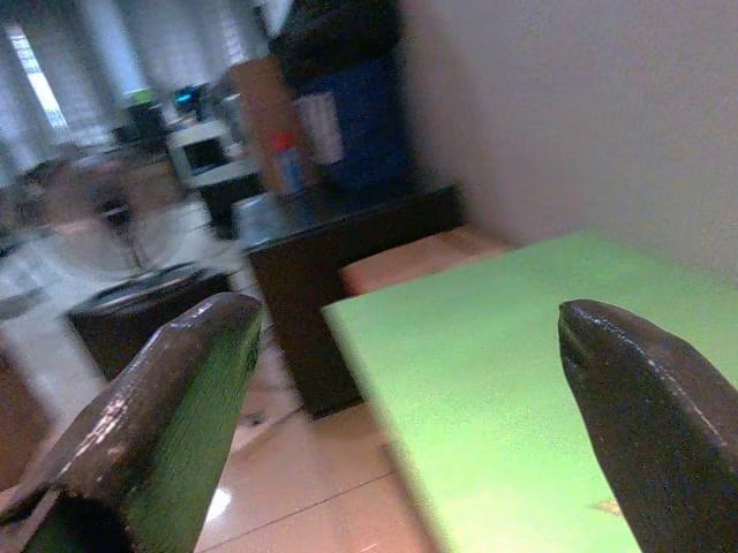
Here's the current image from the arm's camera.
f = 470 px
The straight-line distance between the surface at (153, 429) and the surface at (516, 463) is thirty-nine centimetres.
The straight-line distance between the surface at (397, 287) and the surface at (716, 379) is sixty-six centimetres.
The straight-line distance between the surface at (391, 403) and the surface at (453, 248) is fifty-eight centimetres.
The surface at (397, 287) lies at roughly seventy-three centimetres from the camera.
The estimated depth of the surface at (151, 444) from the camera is six centimetres.
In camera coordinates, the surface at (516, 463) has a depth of thirty-nine centimetres.
